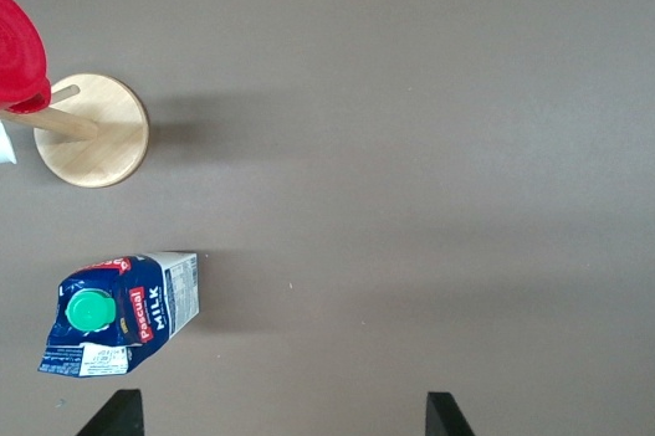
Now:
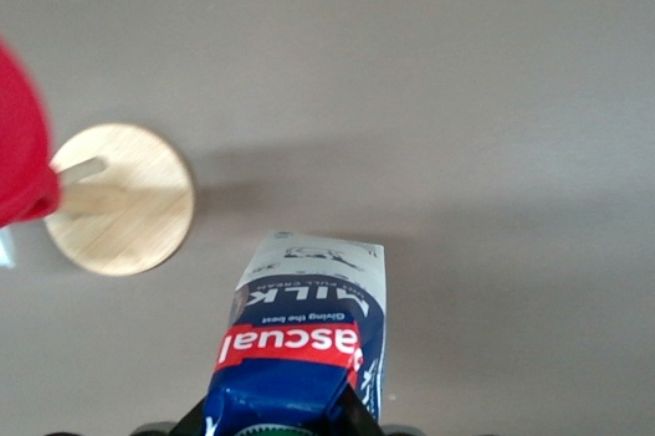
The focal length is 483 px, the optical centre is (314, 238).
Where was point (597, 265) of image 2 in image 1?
[442, 196]
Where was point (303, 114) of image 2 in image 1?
[231, 74]
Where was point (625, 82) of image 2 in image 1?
[467, 62]
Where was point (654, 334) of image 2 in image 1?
[481, 249]
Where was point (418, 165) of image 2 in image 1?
[314, 116]
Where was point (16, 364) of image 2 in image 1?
[11, 252]
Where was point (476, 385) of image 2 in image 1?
[351, 281]
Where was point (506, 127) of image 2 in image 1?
[379, 91]
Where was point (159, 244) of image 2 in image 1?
[121, 164]
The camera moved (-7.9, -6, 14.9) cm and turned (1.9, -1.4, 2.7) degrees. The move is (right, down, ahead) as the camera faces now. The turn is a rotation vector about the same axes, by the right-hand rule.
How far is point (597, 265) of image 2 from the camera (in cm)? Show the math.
Match in image 1: (442, 196)
Lens distortion: small
Corrected for the turn = (442, 196) rotated by (-1.9, 1.4, -2.7) degrees = (453, 206)
Shift in x = 453 - 597 = -144 px
Pixels from centre = 453 - 314 = 139 px
Depth = (focal length × move right - pixels from centre × move ahead) / shift = (483 × (-7.9) - 139 × 14.9) / (-144) = (-3815.7 - 2071.1) / (-144) = -5886.8 / (-144) = 40.9 cm
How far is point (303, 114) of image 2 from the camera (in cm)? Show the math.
Match in image 1: (231, 74)
Lens distortion: small
Corrected for the turn = (231, 74) rotated by (-1.9, 1.4, -2.7) degrees = (237, 96)
Shift in x = 237 - 303 = -66 px
Pixels from centre = 237 - 314 = -77 px
Depth = (focal length × move right - pixels from centre × move ahead) / shift = (483 × (-7.9) - (-77) × 14.9) / (-66) = (-3815.7 - (-1147.3)) / (-66) = -2668.4 / (-66) = 40.4 cm
